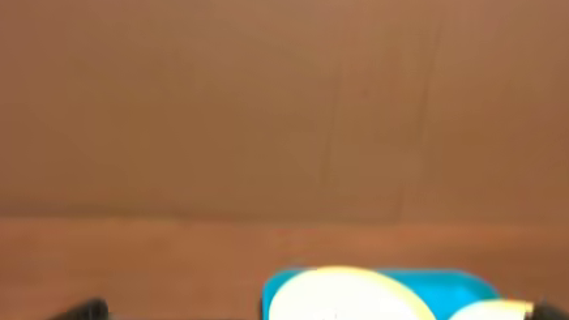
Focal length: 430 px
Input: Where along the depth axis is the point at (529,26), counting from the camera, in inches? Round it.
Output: 25
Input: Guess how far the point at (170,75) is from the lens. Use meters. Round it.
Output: 0.61
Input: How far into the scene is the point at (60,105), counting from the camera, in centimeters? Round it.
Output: 61
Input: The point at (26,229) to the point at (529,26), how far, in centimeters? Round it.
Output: 80
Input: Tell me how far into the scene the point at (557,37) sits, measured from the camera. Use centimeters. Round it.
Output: 64
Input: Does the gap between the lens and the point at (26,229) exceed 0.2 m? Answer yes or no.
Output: Yes.
